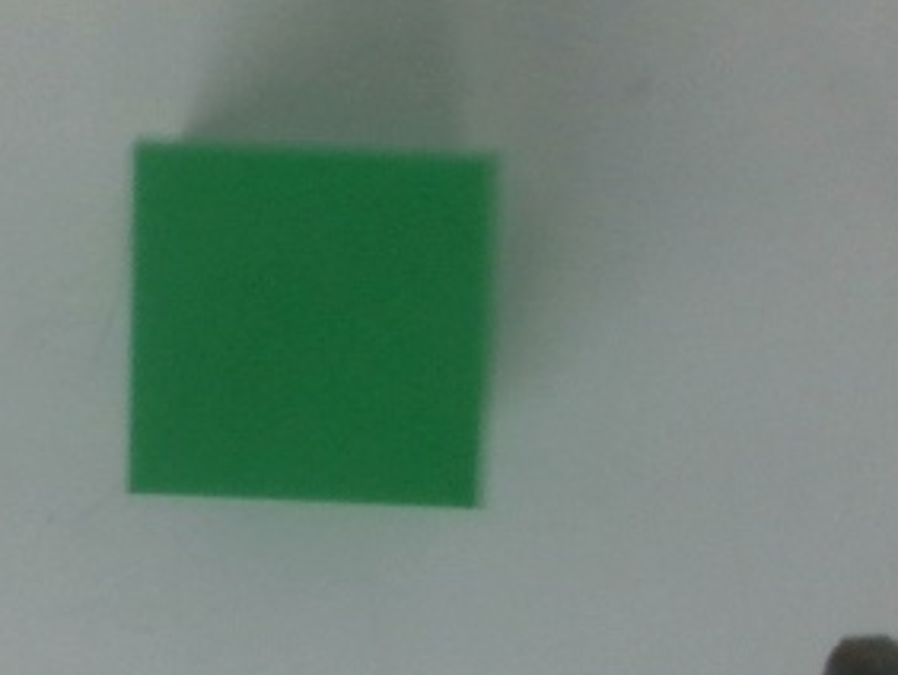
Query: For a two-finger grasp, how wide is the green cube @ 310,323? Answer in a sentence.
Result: I'd say 4.8 cm.
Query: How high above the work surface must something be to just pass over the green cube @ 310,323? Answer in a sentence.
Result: Its top is 5.0 cm up.
